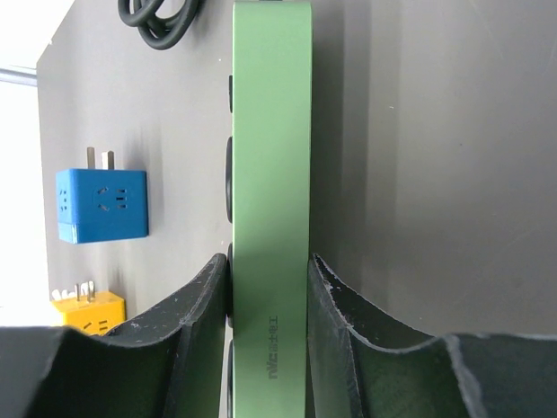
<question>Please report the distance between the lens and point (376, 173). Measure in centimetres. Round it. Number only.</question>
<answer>14</answer>
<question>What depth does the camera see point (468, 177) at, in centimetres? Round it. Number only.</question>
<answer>12</answer>
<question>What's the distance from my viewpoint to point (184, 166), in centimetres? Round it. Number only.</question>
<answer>26</answer>
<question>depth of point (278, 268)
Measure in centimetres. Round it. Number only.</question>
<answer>13</answer>
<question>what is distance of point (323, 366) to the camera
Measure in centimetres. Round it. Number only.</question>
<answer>10</answer>
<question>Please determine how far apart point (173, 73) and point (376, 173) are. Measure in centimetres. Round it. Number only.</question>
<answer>19</answer>
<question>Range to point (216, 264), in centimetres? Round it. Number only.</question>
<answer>13</answer>
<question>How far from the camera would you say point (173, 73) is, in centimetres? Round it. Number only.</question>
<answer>26</answer>
